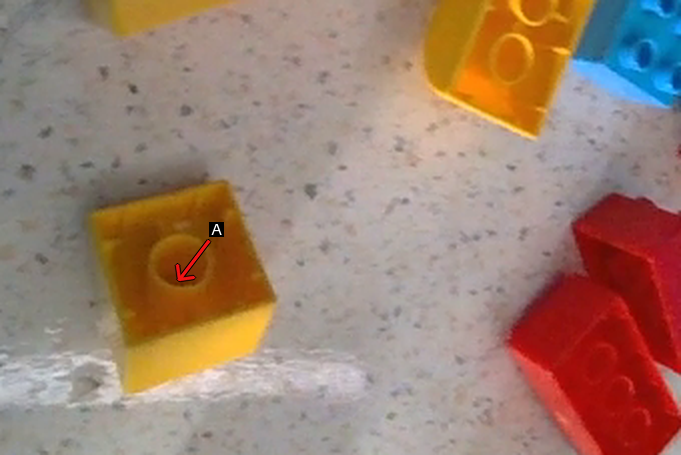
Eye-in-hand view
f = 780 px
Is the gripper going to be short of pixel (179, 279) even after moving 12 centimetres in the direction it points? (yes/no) no
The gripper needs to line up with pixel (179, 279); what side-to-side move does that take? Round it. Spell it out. four centimetres to the left
